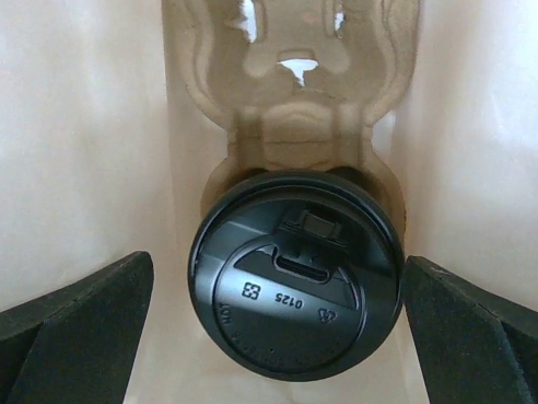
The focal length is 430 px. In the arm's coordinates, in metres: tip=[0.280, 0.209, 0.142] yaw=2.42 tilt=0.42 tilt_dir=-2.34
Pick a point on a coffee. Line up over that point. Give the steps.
Coffee: pixel (296, 288)
Going straight down, the gripper lands at: (275, 263)
Error right in the picture ~ 0.005 m
Error up in the picture ~ 0.006 m (as if seen from straight overhead; perspective puts the point's pixel below the landing spot)
Picture right, in the arm's axes = (cos(yaw), sin(yaw)) = (cos(2.42), sin(2.42)) = (-0.751, 0.661)
Picture up, in the arm's axes = (-sin(yaw), cos(yaw)) = (-0.661, -0.751)
Move = error right * picture right + error up * picture up = 0.005 * (-0.751, 0.661) + 0.006 * (-0.661, -0.751) = (-0.008, -0.001) m
Target = tip + move = (0.280, 0.209) + (-0.008, -0.001) = (0.272, 0.208) m
Distance to move = sqrt((-0.008)**2 + (-0.001)**2) = 0.008 m
Already lined up (within 0.02 m)? 0.008 < 0.02, so yes
